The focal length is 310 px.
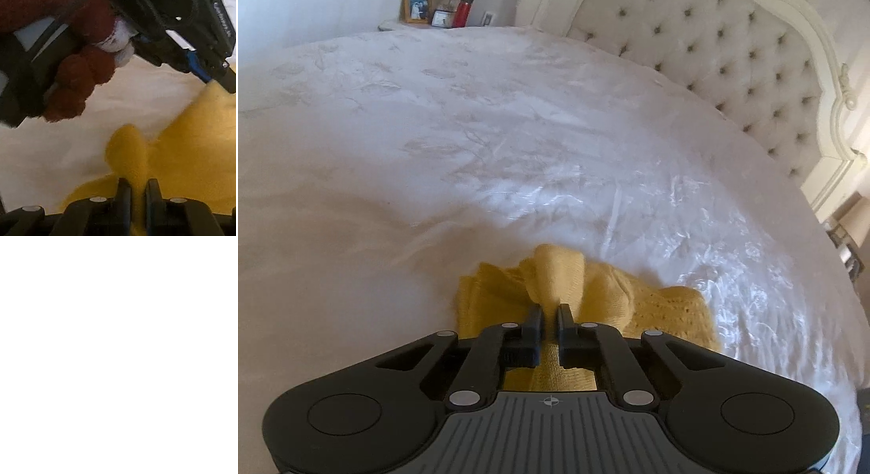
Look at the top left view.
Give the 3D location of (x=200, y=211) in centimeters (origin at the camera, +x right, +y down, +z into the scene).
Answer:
(2.4, 2.8, 8.4)

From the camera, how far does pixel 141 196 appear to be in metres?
0.115

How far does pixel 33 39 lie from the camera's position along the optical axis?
0.150 metres

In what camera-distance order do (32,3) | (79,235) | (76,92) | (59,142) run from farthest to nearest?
(59,142) → (76,92) → (32,3) → (79,235)

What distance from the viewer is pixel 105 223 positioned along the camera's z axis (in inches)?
3.48

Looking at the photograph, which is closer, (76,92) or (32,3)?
(32,3)

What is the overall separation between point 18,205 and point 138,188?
97mm

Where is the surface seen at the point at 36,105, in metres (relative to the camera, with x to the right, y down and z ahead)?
(-0.045, -0.007, 0.165)

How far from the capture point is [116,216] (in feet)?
0.300

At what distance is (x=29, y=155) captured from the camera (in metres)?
0.222

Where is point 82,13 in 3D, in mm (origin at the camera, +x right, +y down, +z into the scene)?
(-19, -55, 153)

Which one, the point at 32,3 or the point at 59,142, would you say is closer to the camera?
the point at 32,3

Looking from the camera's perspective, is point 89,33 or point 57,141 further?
point 57,141

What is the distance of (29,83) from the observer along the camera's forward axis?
0.157m

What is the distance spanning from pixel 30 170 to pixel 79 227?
0.461 feet

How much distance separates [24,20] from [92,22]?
0.119ft

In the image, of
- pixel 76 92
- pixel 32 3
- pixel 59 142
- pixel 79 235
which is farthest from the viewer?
pixel 59 142

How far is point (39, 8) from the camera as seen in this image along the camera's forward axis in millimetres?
146

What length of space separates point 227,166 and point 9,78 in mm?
138

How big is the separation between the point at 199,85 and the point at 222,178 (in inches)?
6.50

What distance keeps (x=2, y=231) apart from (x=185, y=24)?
5.47 inches

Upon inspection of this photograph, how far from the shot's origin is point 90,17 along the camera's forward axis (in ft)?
0.511

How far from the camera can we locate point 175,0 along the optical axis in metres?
0.154
